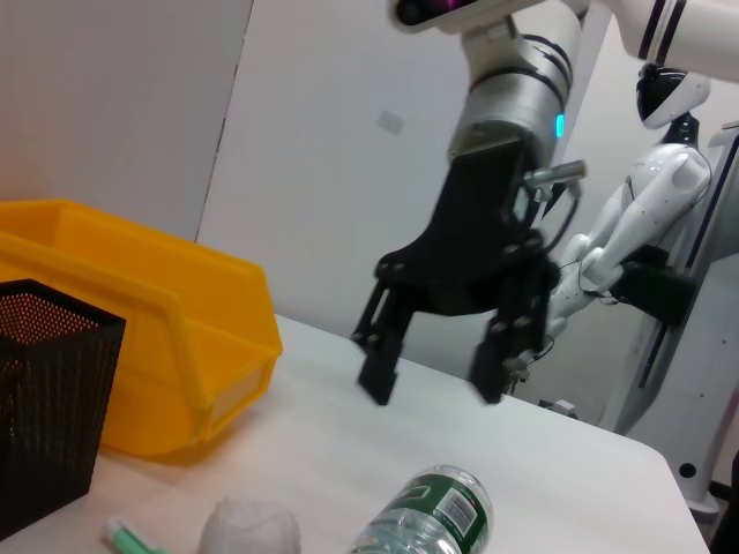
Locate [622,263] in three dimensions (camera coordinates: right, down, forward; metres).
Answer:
(0.725, -0.046, 1.967)

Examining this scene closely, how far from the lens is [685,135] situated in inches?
77.78

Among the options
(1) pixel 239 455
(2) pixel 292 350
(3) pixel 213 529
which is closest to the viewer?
(3) pixel 213 529

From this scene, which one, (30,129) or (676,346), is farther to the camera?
(676,346)

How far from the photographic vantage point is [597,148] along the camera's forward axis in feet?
8.320

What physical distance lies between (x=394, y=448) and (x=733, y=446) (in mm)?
2140

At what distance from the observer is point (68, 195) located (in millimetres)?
613

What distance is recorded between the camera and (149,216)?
76.4cm

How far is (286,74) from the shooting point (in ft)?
2.752

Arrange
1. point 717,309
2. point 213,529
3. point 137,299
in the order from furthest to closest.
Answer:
point 717,309
point 137,299
point 213,529

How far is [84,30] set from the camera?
56.6 cm

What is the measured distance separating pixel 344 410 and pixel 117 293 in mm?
272

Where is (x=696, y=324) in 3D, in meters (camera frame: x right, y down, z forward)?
(0.910, 0.122, 1.932)

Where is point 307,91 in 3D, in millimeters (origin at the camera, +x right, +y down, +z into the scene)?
(-64, -224, 838)

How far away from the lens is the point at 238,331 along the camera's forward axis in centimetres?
56.9

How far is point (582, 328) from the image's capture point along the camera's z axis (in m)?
2.629

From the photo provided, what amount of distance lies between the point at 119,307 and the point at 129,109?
0.288 meters

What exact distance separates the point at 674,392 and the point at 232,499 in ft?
5.903

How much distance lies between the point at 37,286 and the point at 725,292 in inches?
74.57

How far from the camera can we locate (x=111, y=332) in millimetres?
385

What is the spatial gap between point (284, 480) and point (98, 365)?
0.567ft

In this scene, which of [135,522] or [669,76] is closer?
[135,522]

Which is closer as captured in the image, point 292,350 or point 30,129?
point 30,129
